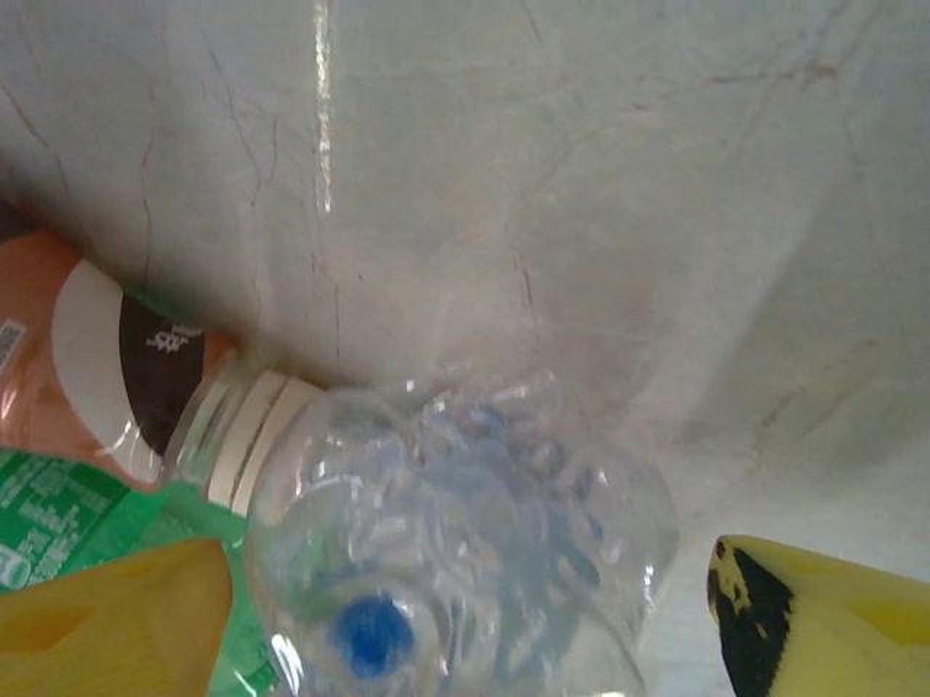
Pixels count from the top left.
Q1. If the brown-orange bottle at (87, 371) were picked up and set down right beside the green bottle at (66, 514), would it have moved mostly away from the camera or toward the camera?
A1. Away from the camera.

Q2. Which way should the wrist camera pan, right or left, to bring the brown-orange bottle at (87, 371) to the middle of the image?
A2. Left.

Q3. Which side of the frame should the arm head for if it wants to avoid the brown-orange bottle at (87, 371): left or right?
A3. Right.

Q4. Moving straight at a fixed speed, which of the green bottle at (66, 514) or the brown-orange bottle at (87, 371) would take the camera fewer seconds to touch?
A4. The brown-orange bottle.

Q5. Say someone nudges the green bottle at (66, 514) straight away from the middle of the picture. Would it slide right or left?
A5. Left.

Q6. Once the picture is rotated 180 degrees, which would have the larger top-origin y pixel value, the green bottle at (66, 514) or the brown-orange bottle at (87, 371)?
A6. The brown-orange bottle.

